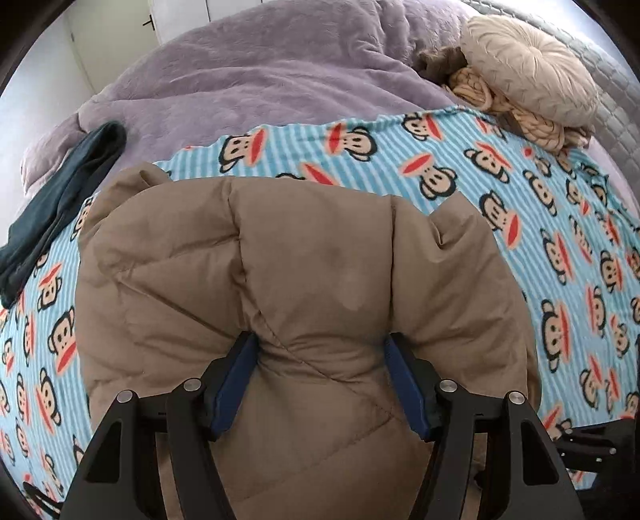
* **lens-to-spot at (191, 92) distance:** 369 mm.
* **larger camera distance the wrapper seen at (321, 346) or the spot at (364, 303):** No wrapper in this image.
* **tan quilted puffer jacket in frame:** Yep.
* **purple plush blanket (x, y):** (260, 80)
